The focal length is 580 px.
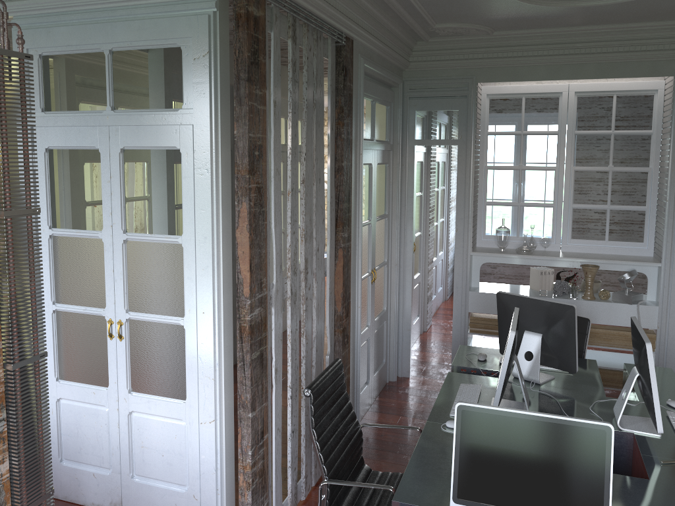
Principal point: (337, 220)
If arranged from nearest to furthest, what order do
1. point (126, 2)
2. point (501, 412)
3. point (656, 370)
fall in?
point (501, 412), point (126, 2), point (656, 370)

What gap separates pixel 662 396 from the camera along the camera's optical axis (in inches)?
126

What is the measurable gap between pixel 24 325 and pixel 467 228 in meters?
4.05

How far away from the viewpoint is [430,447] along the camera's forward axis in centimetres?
262

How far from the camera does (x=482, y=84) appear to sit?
5279 mm

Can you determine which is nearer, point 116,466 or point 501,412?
point 501,412

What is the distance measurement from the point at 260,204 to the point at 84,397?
167 centimetres

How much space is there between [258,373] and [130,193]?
1.18 m

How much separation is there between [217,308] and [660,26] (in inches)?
147

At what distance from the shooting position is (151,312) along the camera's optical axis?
10.2 feet

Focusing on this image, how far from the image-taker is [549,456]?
184 cm

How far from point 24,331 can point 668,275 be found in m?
4.59

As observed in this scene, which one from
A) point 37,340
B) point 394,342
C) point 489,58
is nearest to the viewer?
point 37,340

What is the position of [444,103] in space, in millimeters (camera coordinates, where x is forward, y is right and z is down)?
(5045, 926, -1008)

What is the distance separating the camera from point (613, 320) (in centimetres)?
478

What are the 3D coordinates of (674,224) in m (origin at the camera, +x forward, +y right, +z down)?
(4.56, 2.63, 0.04)

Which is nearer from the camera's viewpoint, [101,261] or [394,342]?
[101,261]

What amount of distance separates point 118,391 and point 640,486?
8.45ft

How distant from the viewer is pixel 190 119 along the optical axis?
114 inches

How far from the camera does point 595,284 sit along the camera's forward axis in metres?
5.02

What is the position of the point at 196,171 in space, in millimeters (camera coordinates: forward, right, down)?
(2902, -703, -243)

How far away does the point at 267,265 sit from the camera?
2826 mm

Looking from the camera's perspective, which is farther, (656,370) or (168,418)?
(656,370)
